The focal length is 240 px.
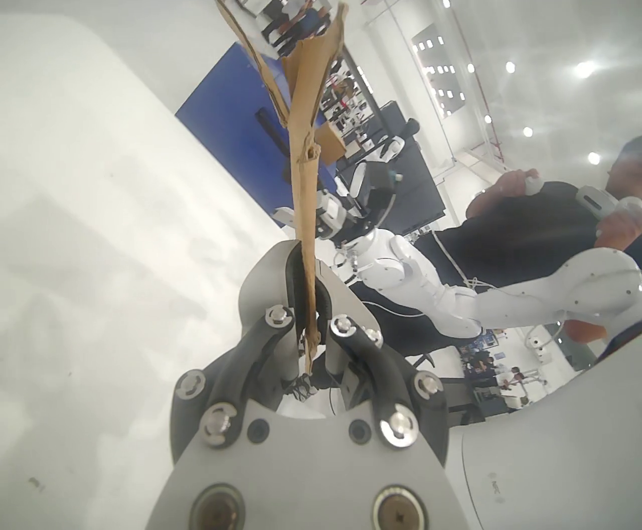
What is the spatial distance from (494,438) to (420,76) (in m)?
7.046

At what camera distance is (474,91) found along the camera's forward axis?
5284 mm

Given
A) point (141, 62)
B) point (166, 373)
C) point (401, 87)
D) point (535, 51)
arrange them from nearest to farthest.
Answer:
point (166, 373) → point (141, 62) → point (535, 51) → point (401, 87)

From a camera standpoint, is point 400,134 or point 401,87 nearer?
point 400,134

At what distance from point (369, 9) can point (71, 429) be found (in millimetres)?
7334

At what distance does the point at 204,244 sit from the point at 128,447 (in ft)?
0.854

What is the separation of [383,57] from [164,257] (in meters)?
6.903

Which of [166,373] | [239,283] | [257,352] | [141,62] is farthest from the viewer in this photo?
[141,62]

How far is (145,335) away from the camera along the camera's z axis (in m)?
0.246

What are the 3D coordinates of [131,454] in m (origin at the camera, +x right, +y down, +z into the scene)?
(-0.156, 0.164, 0.192)

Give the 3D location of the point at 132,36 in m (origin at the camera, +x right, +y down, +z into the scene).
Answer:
(-1.253, -1.588, 1.503)

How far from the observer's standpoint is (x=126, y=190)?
30.1cm

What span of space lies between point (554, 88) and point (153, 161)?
645.6 centimetres

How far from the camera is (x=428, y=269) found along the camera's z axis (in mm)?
476

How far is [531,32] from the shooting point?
3.542 metres

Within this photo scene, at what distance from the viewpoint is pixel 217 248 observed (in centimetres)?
39.0

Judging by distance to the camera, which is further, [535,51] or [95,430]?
[535,51]

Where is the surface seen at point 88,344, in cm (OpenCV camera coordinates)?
(-20.1, 7.2, 20.3)

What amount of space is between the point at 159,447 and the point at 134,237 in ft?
0.750

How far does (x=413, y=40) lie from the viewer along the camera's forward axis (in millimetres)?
4944

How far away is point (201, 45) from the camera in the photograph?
234.5cm

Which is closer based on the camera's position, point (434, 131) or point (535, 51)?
point (535, 51)

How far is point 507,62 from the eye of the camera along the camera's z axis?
4.320m
